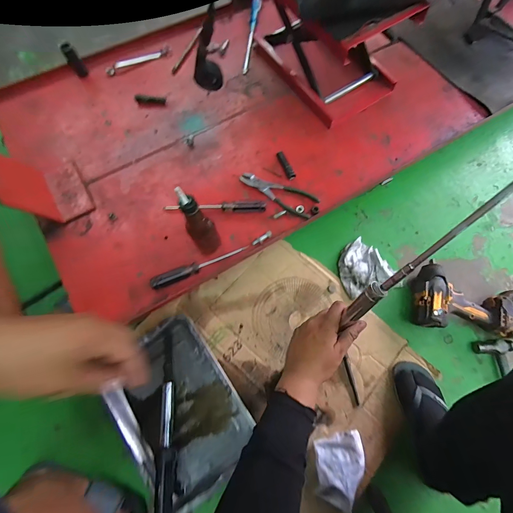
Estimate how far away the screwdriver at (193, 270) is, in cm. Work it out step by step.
Edge pixels: (150, 285), (245, 249)
Physical span across the line of sight ~ 22.3 cm
Span in pixels = sqrt((245 - 150)**2 + (285 - 249)**2) = 102 px
Focal length ~ 300 px
Distance = focal length * physical span / span in pixels = 300 * 22.3 / 102 = 65.6 cm
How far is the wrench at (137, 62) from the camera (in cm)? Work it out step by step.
Edge pixels: (105, 72), (170, 49)
Physical span across the line of sight ~ 19.6 cm
Span in pixels = sqrt((170 - 105)**2 + (72 - 49)**2) = 69 px
Distance = focal length * physical span / span in pixels = 300 * 19.6 / 69 = 85.2 cm
